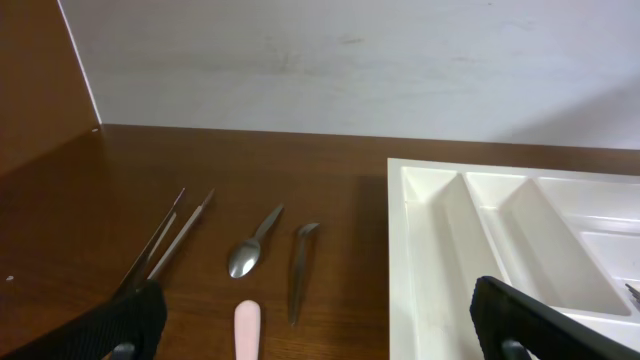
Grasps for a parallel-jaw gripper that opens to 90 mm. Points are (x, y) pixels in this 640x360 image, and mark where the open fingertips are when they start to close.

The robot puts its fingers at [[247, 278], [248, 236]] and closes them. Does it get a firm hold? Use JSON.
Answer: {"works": false, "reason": "slips"}

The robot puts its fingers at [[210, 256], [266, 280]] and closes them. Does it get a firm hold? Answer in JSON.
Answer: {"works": false, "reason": "slips"}

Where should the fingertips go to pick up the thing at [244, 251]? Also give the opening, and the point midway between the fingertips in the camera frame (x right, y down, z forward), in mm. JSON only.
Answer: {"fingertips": [[231, 248], [268, 263]], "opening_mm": 49, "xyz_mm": [-76, 80, 345]}

